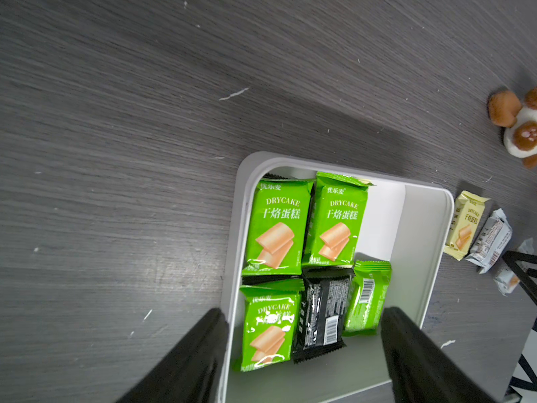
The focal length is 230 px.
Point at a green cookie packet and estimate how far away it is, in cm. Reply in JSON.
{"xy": [371, 280], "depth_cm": 23.6}
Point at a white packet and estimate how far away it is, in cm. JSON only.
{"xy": [496, 232], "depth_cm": 31.8}
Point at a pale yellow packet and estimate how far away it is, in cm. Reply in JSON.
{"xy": [469, 203], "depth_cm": 28.2}
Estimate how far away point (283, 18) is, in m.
0.169
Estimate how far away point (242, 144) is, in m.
0.177
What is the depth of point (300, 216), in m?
0.173
